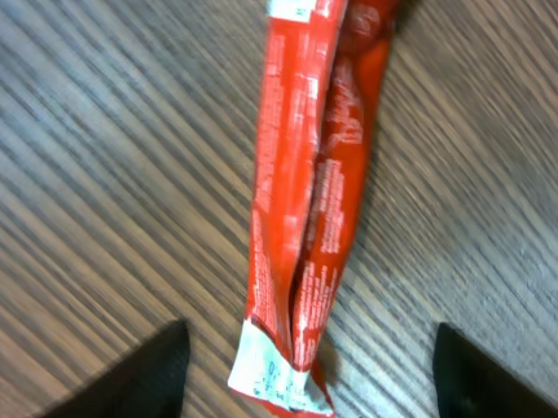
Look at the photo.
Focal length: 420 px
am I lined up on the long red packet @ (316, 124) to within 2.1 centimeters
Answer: nope
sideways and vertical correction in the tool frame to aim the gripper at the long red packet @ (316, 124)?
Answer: Right 0.1 centimeters and up 4.7 centimeters.
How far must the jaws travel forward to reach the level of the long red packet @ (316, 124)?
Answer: Approx. 1.1 centimeters.
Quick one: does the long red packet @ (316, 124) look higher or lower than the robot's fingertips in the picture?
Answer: Higher.
